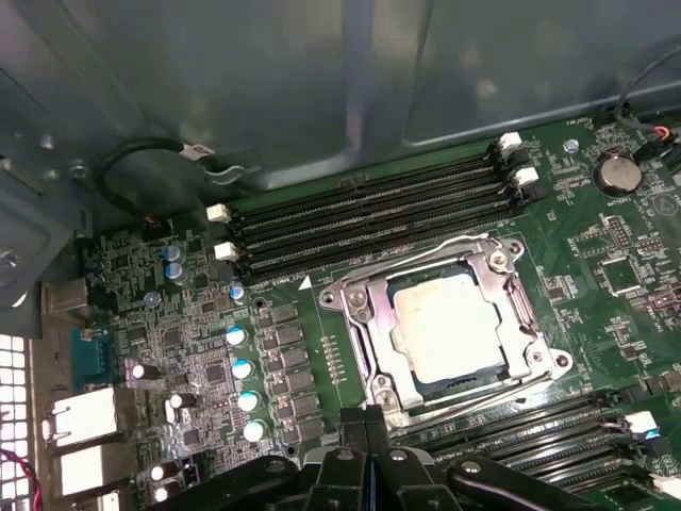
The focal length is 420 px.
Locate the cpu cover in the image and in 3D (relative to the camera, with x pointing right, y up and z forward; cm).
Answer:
(511, 345), at (7.6, -3.8, 18.6)

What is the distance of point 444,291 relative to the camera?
0.629ft

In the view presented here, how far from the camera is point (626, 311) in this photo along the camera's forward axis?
19.6 cm

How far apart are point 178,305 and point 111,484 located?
0.077 meters

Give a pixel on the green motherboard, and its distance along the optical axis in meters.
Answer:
[596,245], 0.207 meters

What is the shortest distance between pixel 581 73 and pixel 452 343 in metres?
0.141

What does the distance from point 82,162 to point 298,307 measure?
107mm

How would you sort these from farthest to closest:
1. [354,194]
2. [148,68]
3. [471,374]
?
[354,194]
[471,374]
[148,68]

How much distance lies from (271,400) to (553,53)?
0.635ft

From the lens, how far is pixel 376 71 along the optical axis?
162 mm

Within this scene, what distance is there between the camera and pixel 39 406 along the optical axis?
15.5cm

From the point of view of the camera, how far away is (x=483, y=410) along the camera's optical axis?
182mm

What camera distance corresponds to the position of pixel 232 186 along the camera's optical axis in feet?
0.686

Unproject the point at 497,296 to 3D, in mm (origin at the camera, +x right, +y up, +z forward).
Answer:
(73, -17, 193)

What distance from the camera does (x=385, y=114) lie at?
0.188 meters

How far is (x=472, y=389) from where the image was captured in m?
0.182

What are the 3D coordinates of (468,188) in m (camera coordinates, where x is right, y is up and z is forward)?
(0.066, 0.036, 0.215)

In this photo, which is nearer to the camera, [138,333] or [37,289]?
[37,289]

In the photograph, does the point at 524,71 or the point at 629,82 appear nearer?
the point at 524,71
